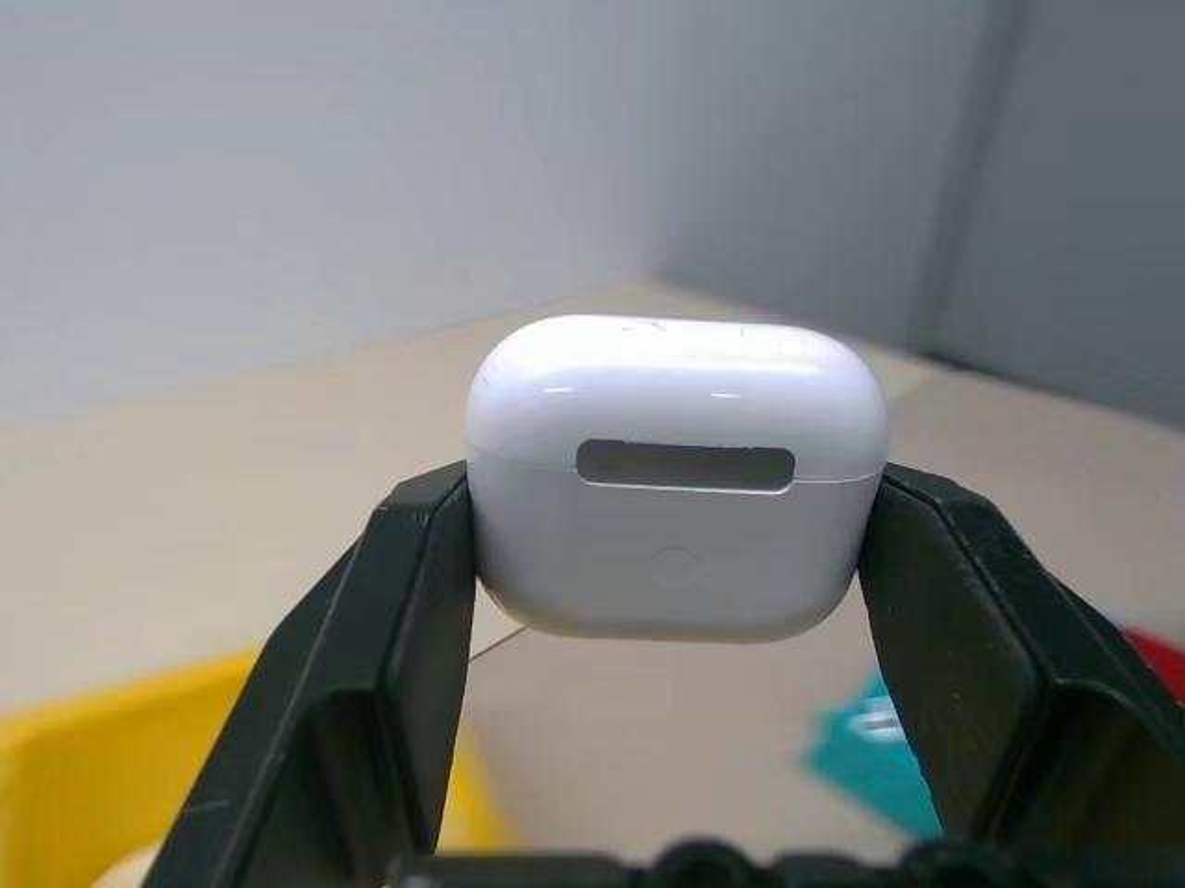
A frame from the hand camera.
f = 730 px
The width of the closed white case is 47 millimetres.
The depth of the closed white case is 83 millimetres.
